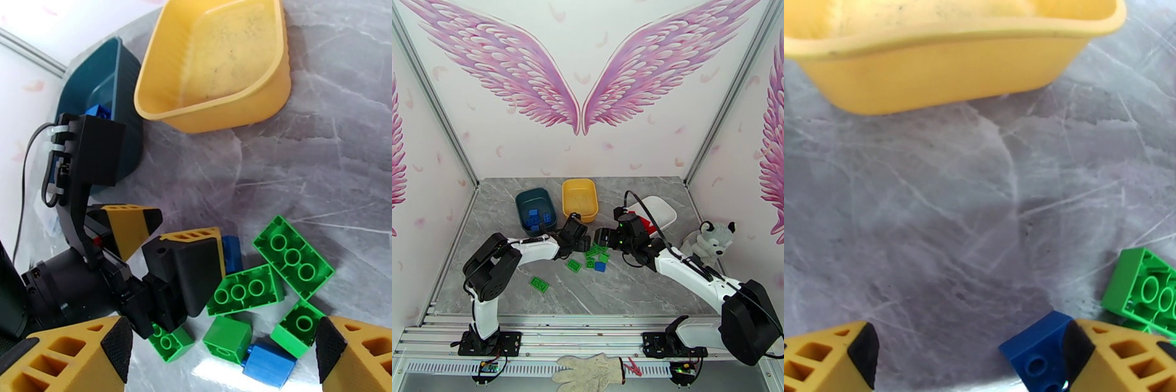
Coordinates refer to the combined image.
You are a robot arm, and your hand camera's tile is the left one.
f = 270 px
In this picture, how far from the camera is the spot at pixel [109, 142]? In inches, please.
6.3 in
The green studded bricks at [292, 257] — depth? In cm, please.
19.4 cm
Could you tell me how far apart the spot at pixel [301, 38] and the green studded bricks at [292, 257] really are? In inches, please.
9.3 in
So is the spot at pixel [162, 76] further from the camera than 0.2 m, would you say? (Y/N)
Y
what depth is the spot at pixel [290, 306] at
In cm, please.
20.0 cm
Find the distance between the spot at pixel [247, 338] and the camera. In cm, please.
20.2 cm
